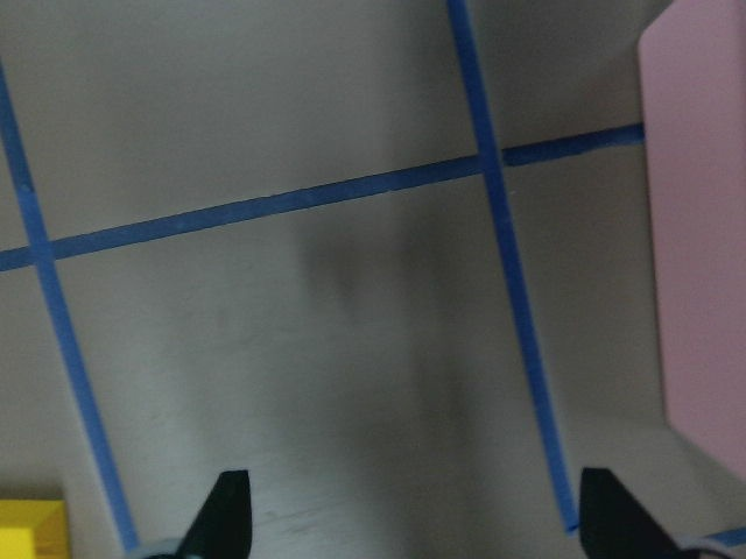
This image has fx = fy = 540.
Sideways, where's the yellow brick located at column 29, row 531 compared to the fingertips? 18.3 cm to the left
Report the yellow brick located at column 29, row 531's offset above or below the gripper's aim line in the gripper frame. 7.7 cm down
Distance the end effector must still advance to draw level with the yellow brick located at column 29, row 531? 9.4 cm
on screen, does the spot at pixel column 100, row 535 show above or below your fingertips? below
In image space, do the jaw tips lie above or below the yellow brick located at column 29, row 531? above
